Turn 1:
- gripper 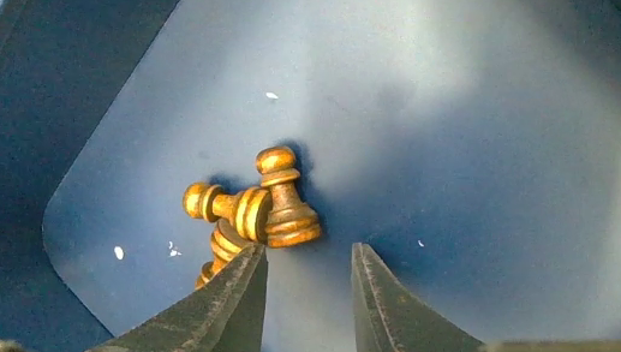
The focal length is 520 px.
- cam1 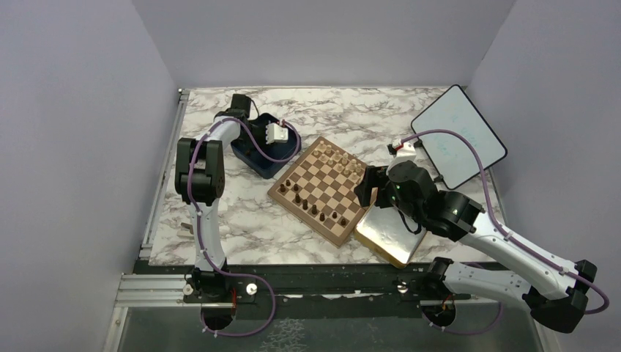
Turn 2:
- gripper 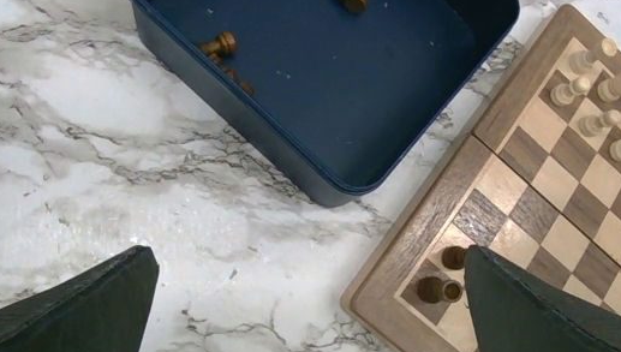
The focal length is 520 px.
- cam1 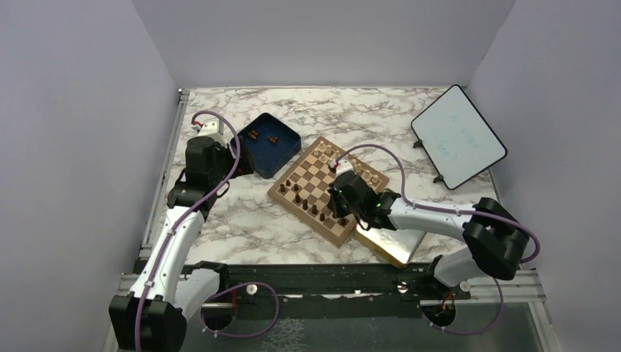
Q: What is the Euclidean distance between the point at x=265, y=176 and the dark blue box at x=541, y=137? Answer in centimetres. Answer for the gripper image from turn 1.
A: 7.5cm
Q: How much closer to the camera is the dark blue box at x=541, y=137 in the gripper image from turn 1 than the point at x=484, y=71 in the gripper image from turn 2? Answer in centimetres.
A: 26.3cm
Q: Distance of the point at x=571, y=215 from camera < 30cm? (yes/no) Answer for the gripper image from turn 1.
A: Yes
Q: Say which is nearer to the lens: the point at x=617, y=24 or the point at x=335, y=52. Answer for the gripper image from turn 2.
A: The point at x=335, y=52
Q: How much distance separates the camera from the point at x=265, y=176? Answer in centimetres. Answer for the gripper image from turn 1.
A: 15.1cm
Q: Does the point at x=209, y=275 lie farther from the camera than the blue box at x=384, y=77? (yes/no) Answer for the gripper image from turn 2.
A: No
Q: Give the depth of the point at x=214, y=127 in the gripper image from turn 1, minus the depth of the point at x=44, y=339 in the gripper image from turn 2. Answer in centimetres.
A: 6.8cm
